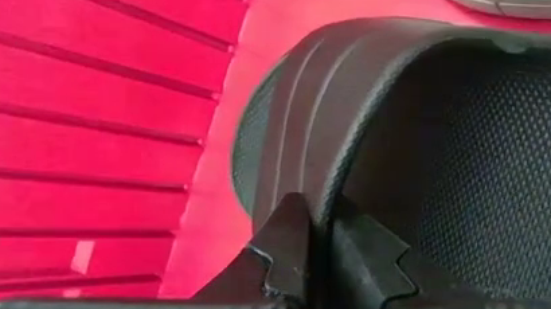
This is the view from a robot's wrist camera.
the surface at (497, 92) depth (from camera): 128 mm.
the surface at (45, 263) depth (from camera): 244 mm.
the surface at (484, 241) depth: 136 mm.
depth diff the surface at (171, 173) - the surface at (329, 210): 188 mm.
the surface at (131, 227) vs the surface at (57, 11) nearer: The surface at (57, 11).
